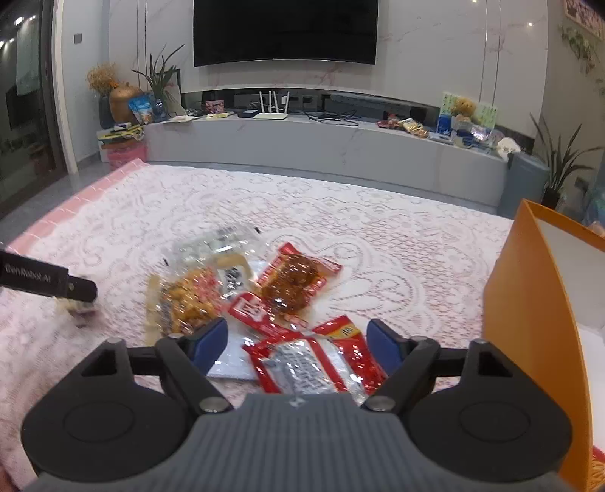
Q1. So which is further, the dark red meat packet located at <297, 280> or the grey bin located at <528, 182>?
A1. The grey bin.

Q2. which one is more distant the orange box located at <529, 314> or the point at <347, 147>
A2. The point at <347, 147>.

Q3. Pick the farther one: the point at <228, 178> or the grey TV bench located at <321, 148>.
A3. The grey TV bench located at <321, 148>.

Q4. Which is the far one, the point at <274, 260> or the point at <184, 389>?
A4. The point at <274, 260>.

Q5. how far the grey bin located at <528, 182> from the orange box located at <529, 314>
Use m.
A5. 1.459 metres.

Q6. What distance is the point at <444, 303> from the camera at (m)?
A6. 0.253 metres.

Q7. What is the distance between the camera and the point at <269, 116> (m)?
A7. 1.547 metres.

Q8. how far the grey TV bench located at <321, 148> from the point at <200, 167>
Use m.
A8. 0.797 metres.

